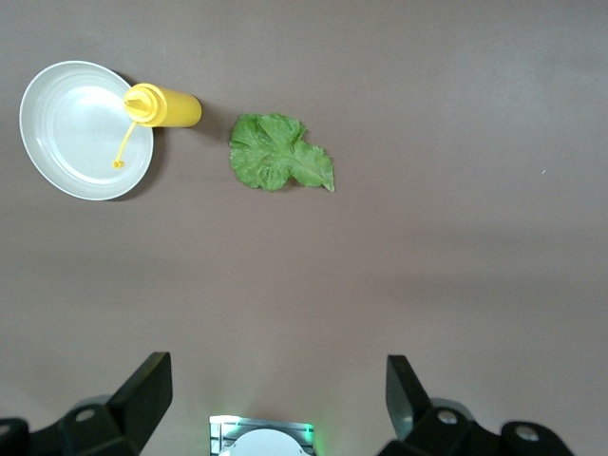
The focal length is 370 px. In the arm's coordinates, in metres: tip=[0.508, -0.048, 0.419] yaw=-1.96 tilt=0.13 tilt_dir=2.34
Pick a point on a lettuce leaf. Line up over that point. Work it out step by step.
Lettuce leaf: pixel (269, 151)
Spot straight below the gripper: (310, 204)
Gap right in the image ≈ -0.060 m
Gap up in the image ≈ 0.081 m
Image right, in the arm's axes = (cos(yaw), sin(yaw)) = (cos(-1.96), sin(-1.96)) = (-0.379, -0.925)
Image up, in the arm's axes = (-sin(yaw), cos(yaw)) = (0.925, -0.379)
Move = gap right · image right + gap up · image up = -0.060 · (-0.379, -0.925) + 0.081 · (0.925, -0.379) = (0.098, 0.025) m
Target = tip + move = (0.508, -0.048) + (0.098, 0.025) = (0.606, -0.023) m
Distance to move = √(0.098² + 0.025²) = 0.101 m
Already lined up (within 0.02 m)? 0.101 ≥ 0.02, so no
